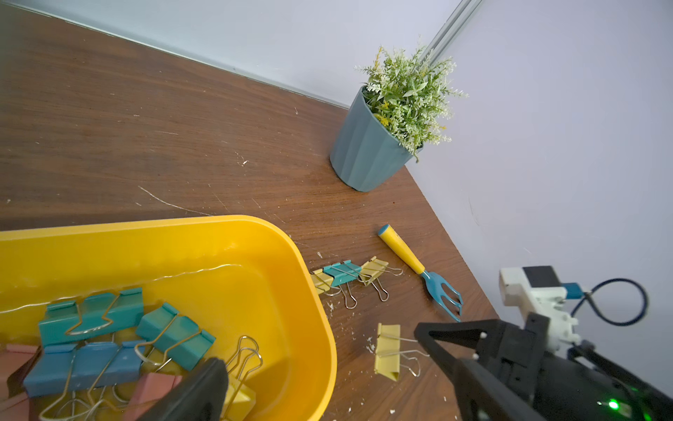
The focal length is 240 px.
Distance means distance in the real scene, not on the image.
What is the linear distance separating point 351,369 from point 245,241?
0.175 metres

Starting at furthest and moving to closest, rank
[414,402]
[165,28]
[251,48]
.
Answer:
[251,48] → [165,28] → [414,402]

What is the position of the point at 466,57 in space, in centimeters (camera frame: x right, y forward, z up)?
(30.6, 56.1, 38.0)

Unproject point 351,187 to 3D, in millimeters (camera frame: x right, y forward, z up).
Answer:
(26, 438, 70)

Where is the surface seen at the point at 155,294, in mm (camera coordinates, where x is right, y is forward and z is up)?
(-157, 204, -53)

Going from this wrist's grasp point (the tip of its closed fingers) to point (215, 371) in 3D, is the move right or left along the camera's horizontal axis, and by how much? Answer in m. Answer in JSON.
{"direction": "left", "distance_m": 0.046}

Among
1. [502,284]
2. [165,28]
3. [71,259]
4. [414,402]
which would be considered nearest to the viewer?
[71,259]

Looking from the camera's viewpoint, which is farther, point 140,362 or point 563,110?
point 563,110

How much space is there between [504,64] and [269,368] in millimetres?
685

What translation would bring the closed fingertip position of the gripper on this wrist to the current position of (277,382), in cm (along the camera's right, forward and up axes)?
(-5.5, 12.1, -8.1)

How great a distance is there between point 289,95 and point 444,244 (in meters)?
0.443

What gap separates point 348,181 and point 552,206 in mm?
412

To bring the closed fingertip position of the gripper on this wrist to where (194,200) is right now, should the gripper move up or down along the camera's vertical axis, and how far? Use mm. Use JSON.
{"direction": "up", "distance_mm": 80}

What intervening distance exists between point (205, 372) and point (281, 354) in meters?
0.161

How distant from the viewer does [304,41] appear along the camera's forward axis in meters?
0.445

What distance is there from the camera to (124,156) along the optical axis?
247mm

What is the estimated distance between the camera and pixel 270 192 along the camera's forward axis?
32.9cm

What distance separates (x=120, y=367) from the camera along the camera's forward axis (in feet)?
0.529

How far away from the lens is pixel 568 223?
0.456 metres

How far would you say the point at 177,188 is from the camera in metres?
0.261

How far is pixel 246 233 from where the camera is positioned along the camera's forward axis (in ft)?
0.726

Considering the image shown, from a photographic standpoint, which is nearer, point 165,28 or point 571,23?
point 165,28

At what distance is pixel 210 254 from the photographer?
0.224 m

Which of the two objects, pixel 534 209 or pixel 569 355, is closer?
pixel 569 355

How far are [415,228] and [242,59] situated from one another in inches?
17.49

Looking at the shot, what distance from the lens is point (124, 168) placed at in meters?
0.241

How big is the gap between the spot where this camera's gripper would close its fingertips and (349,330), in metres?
0.206
